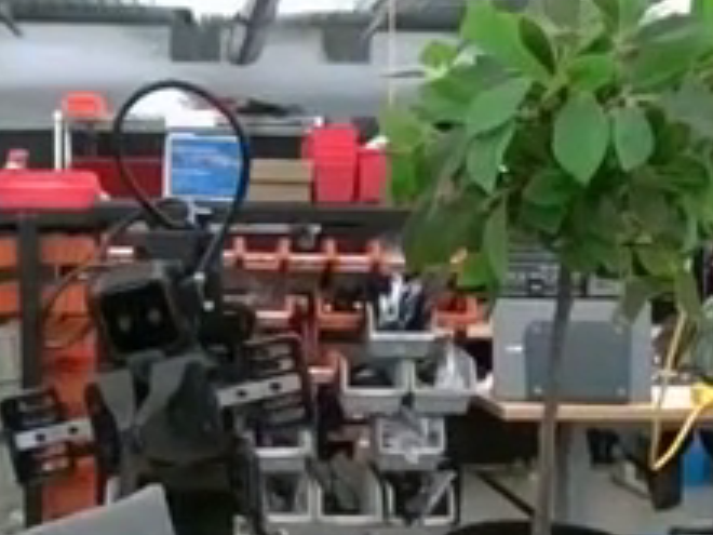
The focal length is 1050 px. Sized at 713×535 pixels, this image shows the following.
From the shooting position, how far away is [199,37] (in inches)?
205.48

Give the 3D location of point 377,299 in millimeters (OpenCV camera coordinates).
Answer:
(44, 82, 2491)

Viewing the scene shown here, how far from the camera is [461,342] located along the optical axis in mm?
2614

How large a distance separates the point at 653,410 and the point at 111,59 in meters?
3.66

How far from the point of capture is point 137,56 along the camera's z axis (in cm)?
521.5

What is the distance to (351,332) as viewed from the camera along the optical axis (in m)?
2.50

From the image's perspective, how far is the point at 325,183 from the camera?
8.043 feet

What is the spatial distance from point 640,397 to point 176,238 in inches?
77.48

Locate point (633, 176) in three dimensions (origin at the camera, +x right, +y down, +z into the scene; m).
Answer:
(0.140, -0.045, 0.556)

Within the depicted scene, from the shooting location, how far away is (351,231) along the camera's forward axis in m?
2.50

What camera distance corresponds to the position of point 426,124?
58.2 centimetres

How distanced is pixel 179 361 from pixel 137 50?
4.87 meters

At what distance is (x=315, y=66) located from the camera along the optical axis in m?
5.23

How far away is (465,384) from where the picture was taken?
8.011 feet

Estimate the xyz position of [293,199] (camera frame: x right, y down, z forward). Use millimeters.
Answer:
(-154, -155, 2466)
